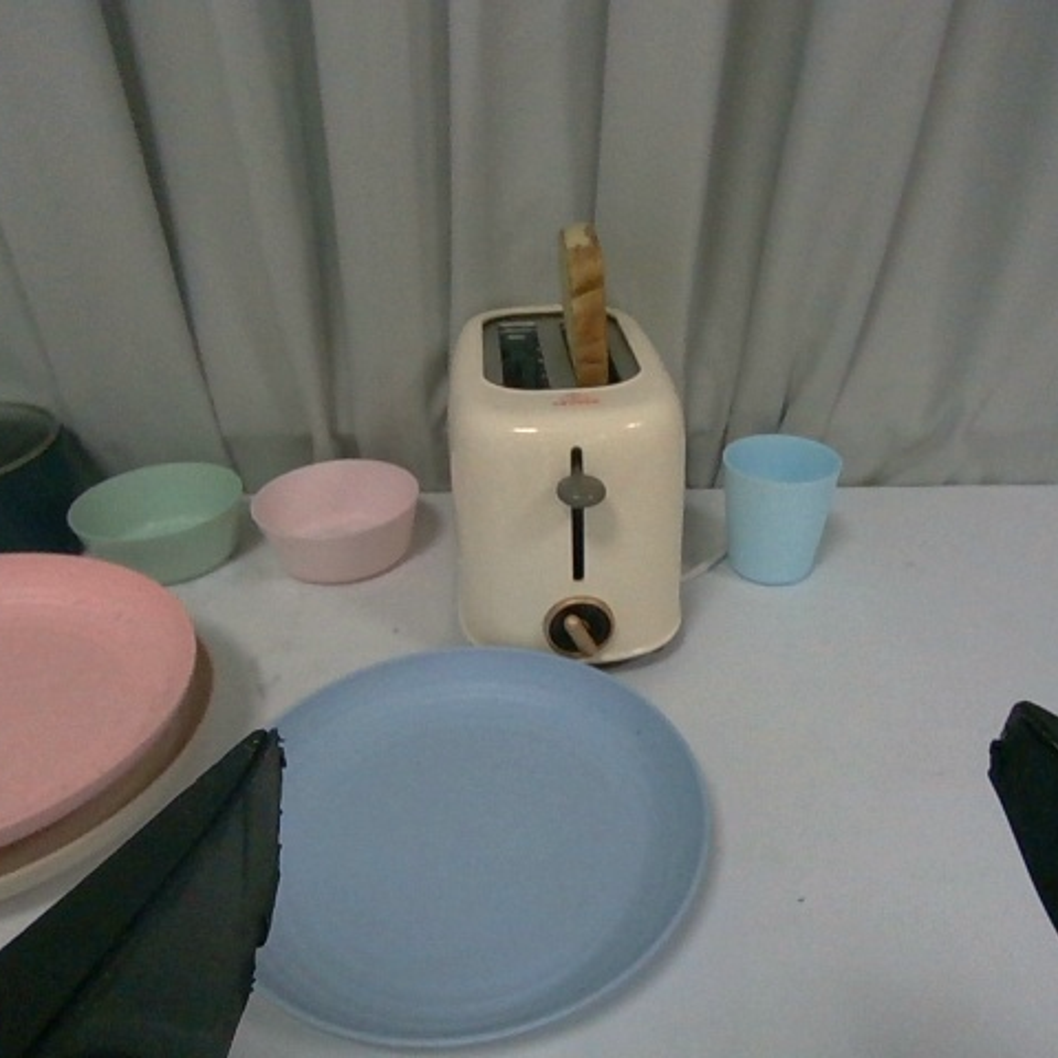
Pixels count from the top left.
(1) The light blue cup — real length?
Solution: 0.105m
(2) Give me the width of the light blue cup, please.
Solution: 0.066m
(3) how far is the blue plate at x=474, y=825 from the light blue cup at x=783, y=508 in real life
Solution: 0.283m
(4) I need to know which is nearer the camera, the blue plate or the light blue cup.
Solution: The blue plate
